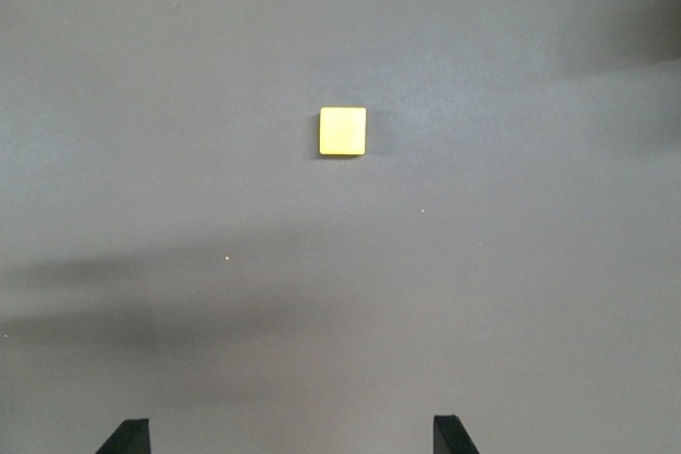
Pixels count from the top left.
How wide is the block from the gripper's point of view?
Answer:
0.053 m
